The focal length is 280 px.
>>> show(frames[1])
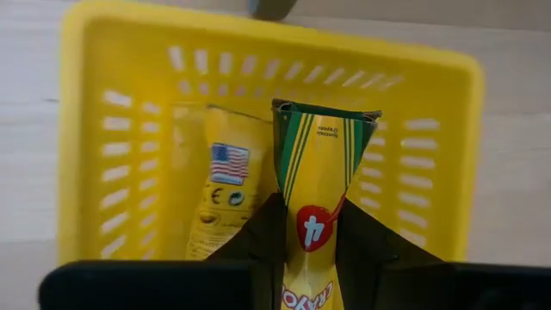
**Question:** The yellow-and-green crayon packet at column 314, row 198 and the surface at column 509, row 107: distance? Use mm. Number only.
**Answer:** 206

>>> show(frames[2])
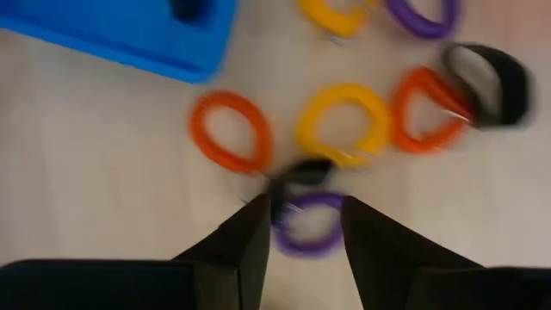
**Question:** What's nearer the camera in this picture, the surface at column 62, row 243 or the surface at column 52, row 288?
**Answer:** surface at column 52, row 288

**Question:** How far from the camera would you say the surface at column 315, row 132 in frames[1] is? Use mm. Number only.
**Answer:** 74

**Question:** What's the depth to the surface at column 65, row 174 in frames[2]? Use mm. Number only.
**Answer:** 204

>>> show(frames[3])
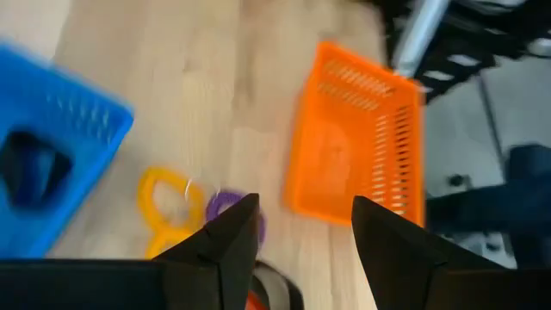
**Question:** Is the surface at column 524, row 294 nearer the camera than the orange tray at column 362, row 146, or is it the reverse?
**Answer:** surface at column 524, row 294

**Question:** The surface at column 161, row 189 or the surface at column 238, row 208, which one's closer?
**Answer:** surface at column 238, row 208

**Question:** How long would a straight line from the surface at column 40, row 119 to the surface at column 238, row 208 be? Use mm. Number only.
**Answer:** 237

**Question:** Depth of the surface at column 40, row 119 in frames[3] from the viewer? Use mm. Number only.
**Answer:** 230

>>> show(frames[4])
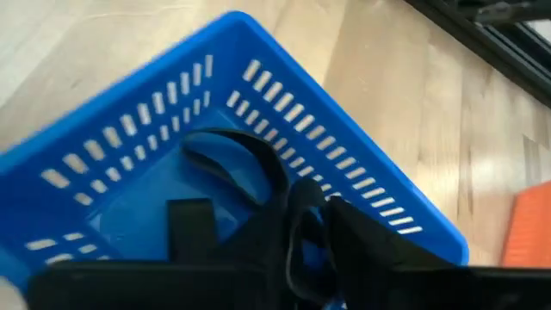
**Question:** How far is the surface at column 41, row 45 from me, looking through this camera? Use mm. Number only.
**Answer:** 173

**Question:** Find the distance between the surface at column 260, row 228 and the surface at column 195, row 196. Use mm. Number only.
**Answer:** 110

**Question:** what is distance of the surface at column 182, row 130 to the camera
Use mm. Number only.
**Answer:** 174

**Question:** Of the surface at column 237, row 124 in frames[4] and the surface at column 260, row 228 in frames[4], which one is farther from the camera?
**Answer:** surface at column 237, row 124 in frames[4]

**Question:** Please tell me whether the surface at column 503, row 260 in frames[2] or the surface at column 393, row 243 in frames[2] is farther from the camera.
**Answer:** surface at column 503, row 260 in frames[2]

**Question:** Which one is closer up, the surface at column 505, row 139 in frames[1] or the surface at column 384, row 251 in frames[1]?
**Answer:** surface at column 384, row 251 in frames[1]

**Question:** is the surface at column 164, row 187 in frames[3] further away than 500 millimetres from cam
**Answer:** no

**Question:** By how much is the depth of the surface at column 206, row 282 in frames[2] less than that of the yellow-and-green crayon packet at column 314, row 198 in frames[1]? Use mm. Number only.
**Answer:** 38

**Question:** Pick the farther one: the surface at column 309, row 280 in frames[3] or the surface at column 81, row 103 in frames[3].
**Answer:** surface at column 309, row 280 in frames[3]

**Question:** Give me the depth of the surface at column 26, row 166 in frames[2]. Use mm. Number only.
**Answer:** 203

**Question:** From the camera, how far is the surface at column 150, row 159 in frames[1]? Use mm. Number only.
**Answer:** 116

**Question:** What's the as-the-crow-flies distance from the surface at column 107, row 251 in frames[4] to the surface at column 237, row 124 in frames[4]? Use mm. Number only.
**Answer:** 106

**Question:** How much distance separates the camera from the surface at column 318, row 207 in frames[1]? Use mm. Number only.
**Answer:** 79

